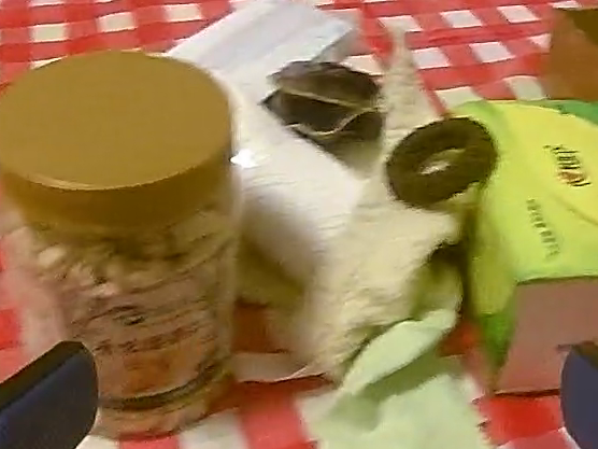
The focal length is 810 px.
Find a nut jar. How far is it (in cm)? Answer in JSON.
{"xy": [115, 179], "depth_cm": 26.0}
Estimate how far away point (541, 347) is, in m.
0.331
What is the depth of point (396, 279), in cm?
34.2
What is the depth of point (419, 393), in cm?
34.0
